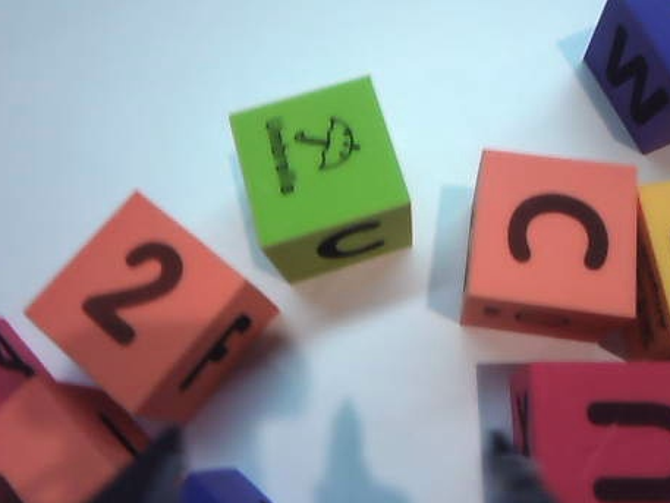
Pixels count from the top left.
Lining my fingers up with the orange block @ <144, 310> takes a sideways move of 7.0 centimeters left.
Along where the gripper points, the separation between its tips and the orange block @ <144, 310> is 9.7 centimeters.
The gap between the jaw tips and the green block @ <327, 189> is about 13.0 centimeters.
